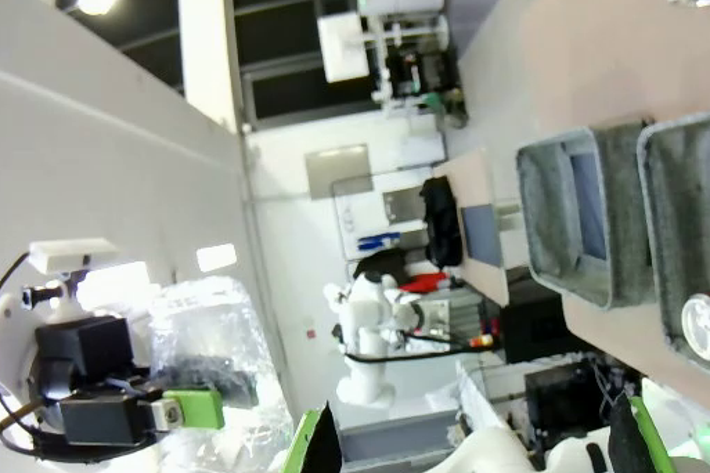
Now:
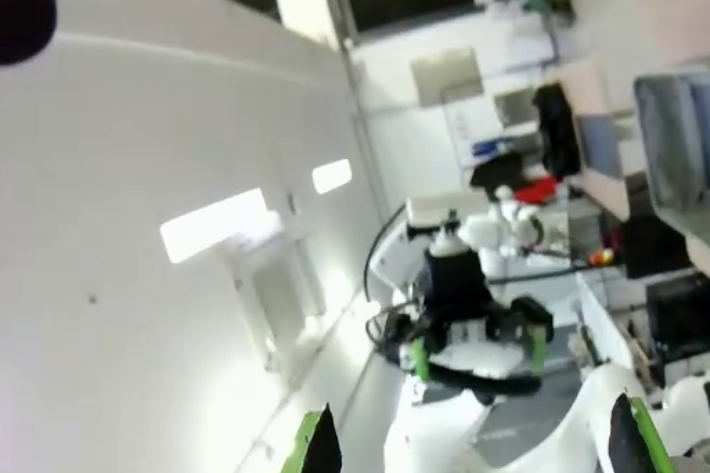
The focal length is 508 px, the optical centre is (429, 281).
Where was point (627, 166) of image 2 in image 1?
[508, 257]
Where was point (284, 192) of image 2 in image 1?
[168, 268]
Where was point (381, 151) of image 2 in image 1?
[267, 239]
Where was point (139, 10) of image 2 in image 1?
[55, 58]
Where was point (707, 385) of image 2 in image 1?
[590, 446]
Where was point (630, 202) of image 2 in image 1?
[509, 290]
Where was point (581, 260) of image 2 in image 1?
[461, 345]
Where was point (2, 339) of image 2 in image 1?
out of view
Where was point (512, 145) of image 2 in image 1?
[397, 241]
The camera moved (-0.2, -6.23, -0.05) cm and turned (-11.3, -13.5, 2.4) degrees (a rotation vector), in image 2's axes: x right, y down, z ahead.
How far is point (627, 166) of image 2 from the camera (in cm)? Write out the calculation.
Same point in image 1: (508, 257)
Lens distortion: too large to triangulate
Depth ≈ 173.7 cm
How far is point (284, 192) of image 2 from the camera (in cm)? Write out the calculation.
Same point in image 1: (168, 268)
Lens distortion: too large to triangulate
Depth ≈ 335.8 cm
